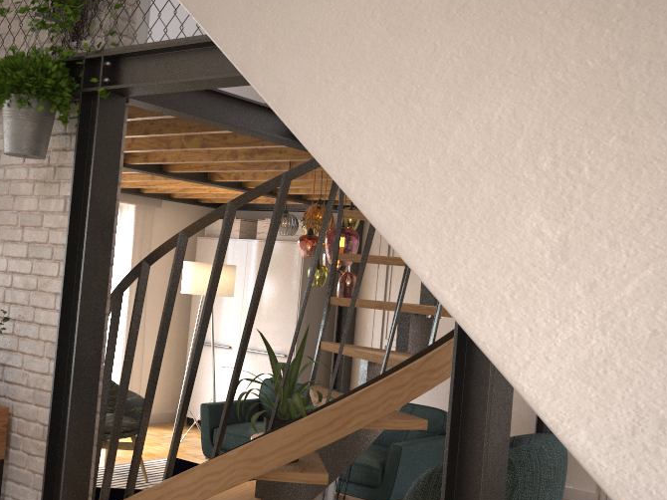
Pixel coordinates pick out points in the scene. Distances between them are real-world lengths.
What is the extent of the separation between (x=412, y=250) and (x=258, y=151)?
524 centimetres

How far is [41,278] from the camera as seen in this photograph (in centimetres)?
399

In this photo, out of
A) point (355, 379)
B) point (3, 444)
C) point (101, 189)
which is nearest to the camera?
point (101, 189)

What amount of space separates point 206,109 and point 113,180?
2.23 feet

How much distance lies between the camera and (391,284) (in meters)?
8.54

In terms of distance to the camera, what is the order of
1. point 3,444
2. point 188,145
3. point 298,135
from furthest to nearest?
point 188,145 > point 3,444 > point 298,135

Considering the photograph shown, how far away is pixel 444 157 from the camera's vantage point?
1.68 ft

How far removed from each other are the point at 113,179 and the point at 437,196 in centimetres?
339

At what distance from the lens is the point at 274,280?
873 cm

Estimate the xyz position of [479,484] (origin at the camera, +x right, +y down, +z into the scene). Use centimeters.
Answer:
(42, 67, 251)

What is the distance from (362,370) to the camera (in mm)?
4042

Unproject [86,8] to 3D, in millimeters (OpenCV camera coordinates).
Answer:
(-1091, -1066, 3950)

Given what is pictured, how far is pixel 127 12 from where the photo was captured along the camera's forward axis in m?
3.91

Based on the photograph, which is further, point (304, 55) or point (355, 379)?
point (355, 379)

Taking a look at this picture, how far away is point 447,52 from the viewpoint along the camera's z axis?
0.52m

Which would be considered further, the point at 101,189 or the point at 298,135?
the point at 101,189

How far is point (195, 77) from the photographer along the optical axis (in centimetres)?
332

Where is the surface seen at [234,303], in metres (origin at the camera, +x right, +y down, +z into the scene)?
(-1.01, 0.54, 9.05)

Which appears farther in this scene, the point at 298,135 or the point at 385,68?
the point at 298,135

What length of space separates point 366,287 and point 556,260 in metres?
8.29

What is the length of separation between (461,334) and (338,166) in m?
2.04

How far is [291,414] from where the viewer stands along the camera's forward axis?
12.3 feet

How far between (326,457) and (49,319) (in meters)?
1.36
